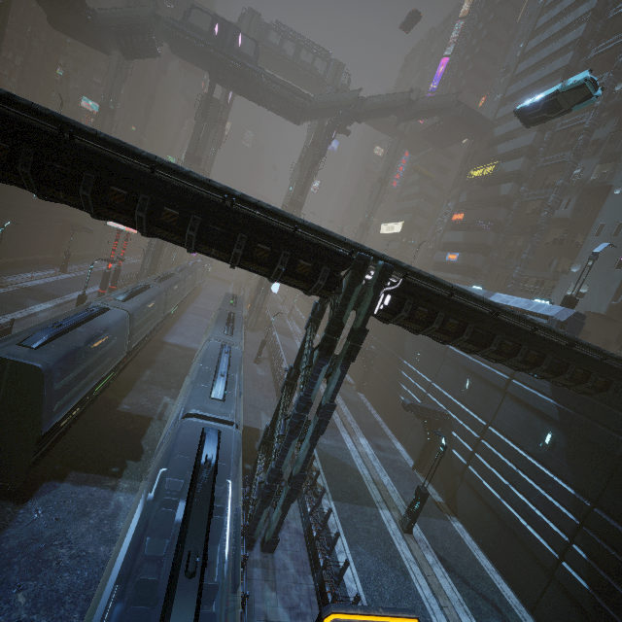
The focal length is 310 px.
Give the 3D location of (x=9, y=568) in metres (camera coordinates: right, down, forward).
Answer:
(-9.45, 8.05, 9.74)

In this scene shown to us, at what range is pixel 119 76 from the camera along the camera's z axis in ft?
158

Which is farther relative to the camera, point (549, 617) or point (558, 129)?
point (558, 129)

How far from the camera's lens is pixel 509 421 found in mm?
18016

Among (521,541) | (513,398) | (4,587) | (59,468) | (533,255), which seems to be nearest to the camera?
(4,587)

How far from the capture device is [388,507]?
17.6 metres

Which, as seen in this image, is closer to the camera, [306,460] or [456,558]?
[306,460]

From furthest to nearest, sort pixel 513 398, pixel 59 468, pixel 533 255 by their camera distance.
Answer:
pixel 533 255 → pixel 513 398 → pixel 59 468

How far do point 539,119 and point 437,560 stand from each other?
84.4 ft

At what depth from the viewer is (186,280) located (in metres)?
38.7

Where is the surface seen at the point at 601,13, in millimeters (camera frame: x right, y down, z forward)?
(32036, -32895, 34344)

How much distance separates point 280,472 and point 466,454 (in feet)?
46.0

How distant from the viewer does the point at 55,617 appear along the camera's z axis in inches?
357

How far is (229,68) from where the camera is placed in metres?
37.4

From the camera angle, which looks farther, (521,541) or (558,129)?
(558,129)

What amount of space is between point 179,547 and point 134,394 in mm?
17316

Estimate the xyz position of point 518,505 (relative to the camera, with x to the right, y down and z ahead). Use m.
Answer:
(10.64, 10.00, 15.95)

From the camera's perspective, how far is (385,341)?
33.5 meters

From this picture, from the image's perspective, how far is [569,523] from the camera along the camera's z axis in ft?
45.3

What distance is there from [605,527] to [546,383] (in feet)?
20.8

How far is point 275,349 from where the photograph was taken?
1421 inches

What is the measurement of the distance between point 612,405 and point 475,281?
89.0ft

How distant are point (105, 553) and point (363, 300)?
12.9 metres
